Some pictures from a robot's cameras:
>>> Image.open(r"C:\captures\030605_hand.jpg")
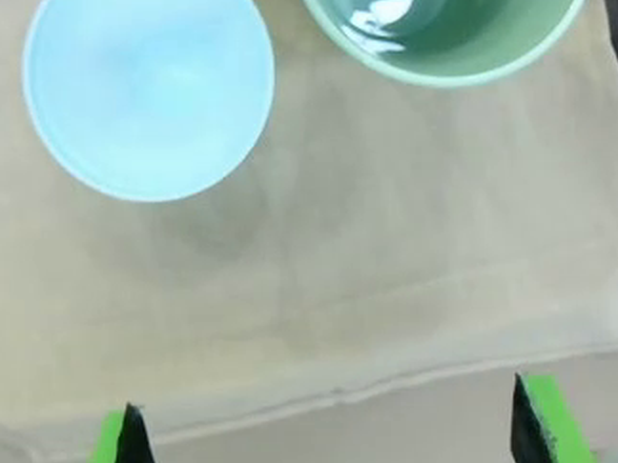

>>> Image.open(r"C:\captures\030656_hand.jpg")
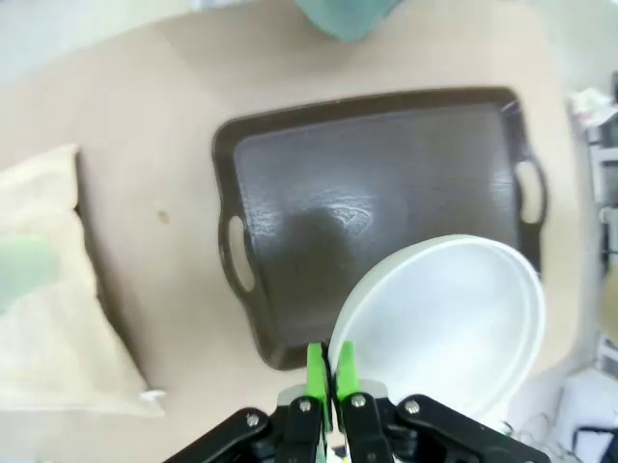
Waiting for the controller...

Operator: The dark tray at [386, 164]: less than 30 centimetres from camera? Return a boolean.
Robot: False
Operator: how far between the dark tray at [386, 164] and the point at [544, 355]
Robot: Approx. 41.2 centimetres.
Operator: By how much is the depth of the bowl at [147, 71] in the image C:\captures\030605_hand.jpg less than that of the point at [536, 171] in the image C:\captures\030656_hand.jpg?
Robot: 11.7 centimetres.
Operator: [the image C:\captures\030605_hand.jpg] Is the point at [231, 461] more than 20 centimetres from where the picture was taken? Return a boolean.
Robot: True
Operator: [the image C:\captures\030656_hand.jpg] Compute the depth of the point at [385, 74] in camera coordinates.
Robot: Approx. 40.7 centimetres.
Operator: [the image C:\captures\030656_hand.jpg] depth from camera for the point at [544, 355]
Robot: Approx. 45.8 centimetres.
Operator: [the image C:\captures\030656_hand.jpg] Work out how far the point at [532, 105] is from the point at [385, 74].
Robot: Approx. 24.2 centimetres.
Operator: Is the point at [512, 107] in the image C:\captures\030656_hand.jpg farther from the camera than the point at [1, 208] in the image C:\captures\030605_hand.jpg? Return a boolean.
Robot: True
